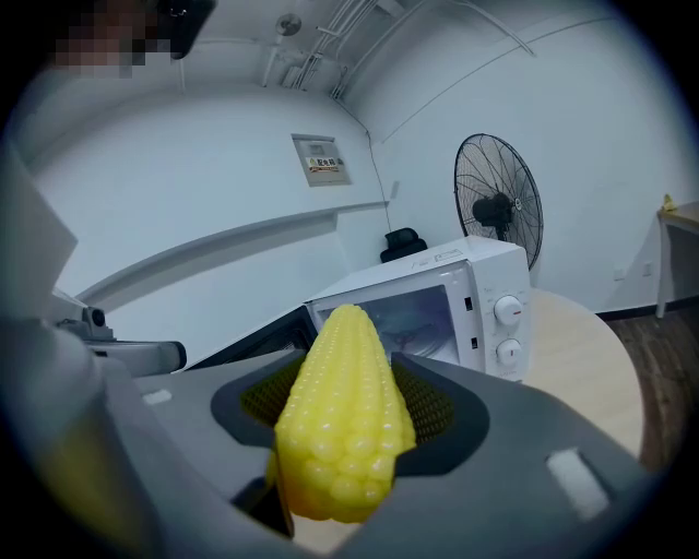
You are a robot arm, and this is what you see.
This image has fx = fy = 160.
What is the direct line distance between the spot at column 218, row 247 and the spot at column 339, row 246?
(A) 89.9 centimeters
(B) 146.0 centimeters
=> (A) 89.9 centimeters
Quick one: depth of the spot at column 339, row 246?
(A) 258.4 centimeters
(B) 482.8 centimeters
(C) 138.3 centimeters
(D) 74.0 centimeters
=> (C) 138.3 centimeters
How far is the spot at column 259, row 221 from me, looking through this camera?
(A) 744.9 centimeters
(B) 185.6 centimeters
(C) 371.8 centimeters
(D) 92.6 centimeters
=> (D) 92.6 centimeters
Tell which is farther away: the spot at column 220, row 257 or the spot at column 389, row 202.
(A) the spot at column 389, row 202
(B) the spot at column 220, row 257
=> (A) the spot at column 389, row 202
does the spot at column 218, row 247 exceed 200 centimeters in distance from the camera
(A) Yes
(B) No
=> (B) No
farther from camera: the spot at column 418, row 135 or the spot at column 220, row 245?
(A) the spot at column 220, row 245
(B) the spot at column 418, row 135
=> (B) the spot at column 418, row 135
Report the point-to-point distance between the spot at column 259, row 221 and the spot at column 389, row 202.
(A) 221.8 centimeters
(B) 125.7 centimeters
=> (B) 125.7 centimeters
